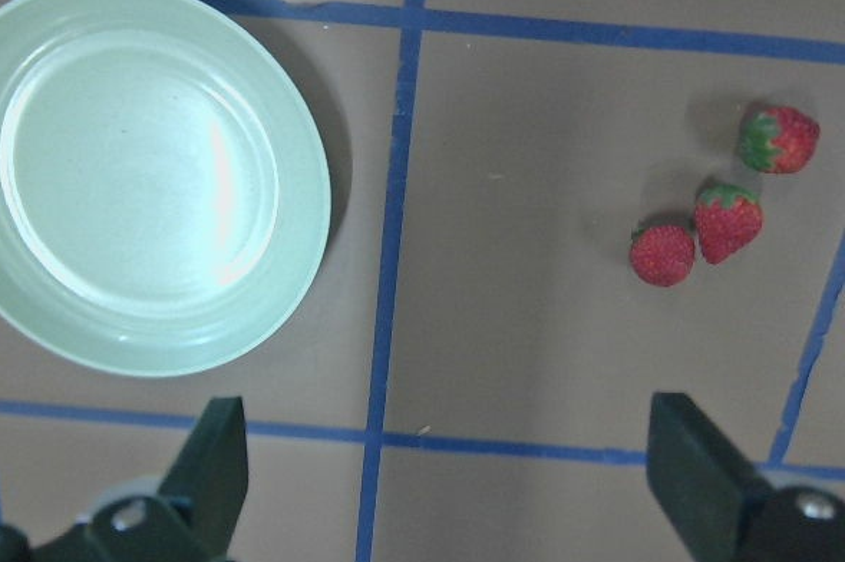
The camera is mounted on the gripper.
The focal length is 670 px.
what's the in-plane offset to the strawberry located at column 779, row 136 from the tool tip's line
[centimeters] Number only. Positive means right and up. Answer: (+15.9, +5.8)
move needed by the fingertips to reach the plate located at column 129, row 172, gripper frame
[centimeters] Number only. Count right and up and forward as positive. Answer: (-15.2, +3.8, +19.0)
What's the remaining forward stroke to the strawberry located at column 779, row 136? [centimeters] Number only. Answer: 16.5
